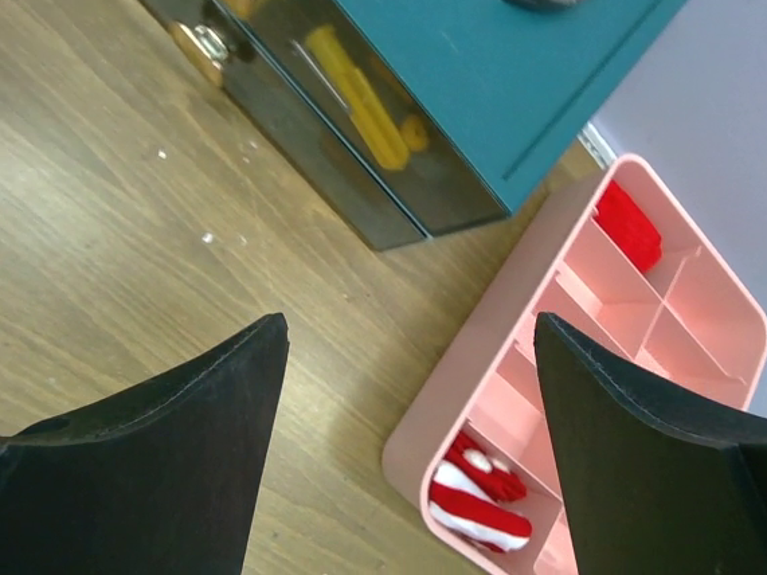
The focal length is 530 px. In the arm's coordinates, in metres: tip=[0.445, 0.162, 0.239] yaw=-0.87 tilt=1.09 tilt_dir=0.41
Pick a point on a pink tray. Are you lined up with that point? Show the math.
Pink tray: pixel (697, 348)
Where the gripper would land, going straight down: (255, 331)
Error right in the picture ≈ 0.356 m
Error up in the picture ≈ -0.018 m
Picture right, in the arm's axes = (cos(yaw), sin(yaw)) = (cos(-0.87), sin(-0.87)) = (0.645, -0.764)
Picture up, in the arm's axes = (-sin(yaw), cos(yaw)) = (0.764, 0.645)
Move = error right × picture right + error up × picture up = 0.356 × (0.645, -0.764) + (-0.018) × (0.764, 0.645) = (0.216, -0.284) m
Target = tip + move = (0.445, 0.162) + (0.216, -0.284) = (0.661, -0.122) m
Distance to move = √(0.216² + (-0.284)²) = 0.357 m
Lined up (within 0.02 m)? 0.357 ≥ 0.02, so no
